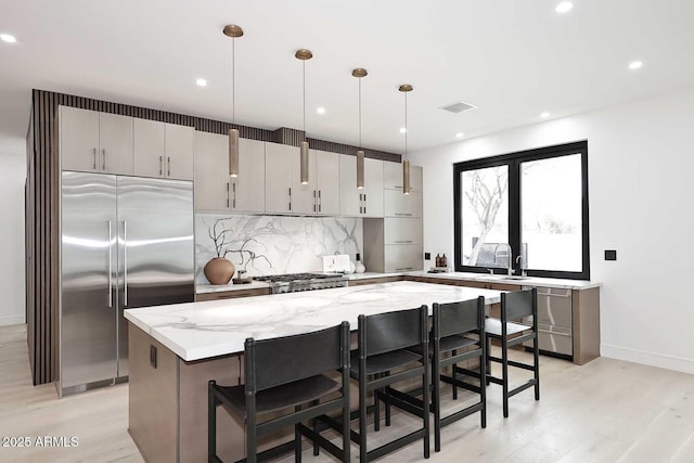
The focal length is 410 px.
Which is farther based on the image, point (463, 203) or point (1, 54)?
point (463, 203)

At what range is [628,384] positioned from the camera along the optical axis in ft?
11.8

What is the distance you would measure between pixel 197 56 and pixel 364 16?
52.9 inches

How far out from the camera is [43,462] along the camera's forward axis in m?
2.42

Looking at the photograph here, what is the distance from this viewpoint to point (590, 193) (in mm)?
4582

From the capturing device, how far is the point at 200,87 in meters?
3.71

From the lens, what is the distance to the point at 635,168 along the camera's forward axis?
4.22 meters

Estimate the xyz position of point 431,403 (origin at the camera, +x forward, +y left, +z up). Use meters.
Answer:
(2.79, -0.57, -1.17)

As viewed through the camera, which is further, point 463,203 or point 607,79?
point 463,203

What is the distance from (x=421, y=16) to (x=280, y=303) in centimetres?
208

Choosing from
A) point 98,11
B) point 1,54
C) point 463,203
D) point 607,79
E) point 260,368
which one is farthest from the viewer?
point 463,203

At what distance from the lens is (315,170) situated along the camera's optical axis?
511 centimetres

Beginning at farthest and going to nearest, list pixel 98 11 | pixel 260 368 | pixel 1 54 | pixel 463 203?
pixel 463 203
pixel 1 54
pixel 98 11
pixel 260 368

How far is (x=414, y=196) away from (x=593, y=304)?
9.18ft

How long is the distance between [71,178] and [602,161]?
521cm

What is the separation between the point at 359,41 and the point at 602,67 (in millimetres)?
2060

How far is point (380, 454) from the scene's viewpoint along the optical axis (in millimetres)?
2213

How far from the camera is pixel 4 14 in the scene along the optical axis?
249 centimetres

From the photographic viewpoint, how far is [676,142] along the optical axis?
13.0 ft

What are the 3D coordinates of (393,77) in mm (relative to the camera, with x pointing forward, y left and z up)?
(3561, -399, 1333)

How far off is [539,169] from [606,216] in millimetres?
1011

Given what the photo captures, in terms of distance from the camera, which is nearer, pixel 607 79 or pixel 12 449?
pixel 12 449

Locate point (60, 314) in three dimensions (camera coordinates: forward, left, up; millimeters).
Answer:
(3439, 2398, -698)
